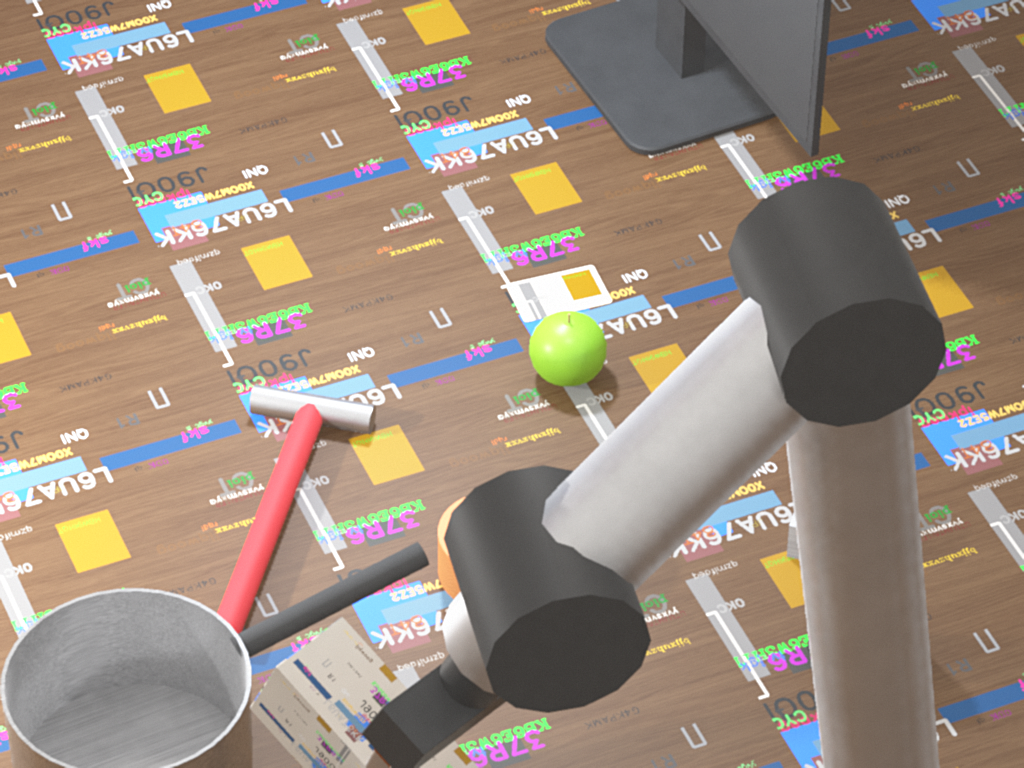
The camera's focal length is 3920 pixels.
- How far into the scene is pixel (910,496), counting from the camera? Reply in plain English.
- 2.62 meters, roughly.
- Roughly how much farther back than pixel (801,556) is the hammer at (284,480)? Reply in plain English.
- It's 0.74 meters deeper.
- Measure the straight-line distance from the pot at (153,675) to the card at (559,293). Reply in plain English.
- About 0.60 meters, straight-line.
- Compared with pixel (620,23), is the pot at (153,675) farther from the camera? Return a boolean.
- False
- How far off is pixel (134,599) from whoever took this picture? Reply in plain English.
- I'd say 3.21 meters.
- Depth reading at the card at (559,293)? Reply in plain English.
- Estimated at 3.63 meters.
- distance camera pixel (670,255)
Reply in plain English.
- 3.67 meters, roughly.
